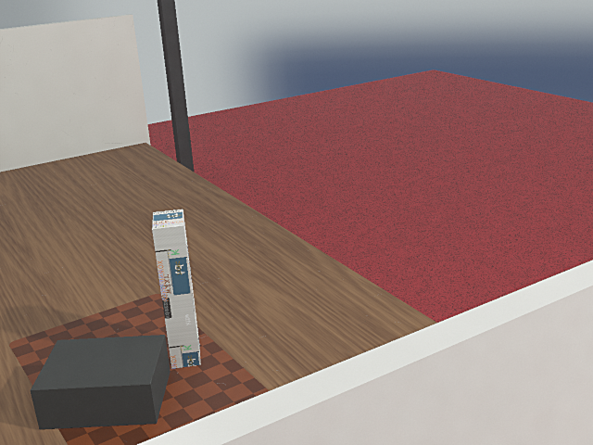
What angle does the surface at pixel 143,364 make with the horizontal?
Roughly 0 degrees
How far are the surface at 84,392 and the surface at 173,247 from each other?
Roughly 19.4 centimeters
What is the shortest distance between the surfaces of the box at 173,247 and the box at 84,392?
Roughly 0.5 centimeters
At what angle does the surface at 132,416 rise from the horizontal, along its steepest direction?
Roughly 90 degrees
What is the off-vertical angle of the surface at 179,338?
Roughly 0 degrees
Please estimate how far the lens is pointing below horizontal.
Roughly 23 degrees
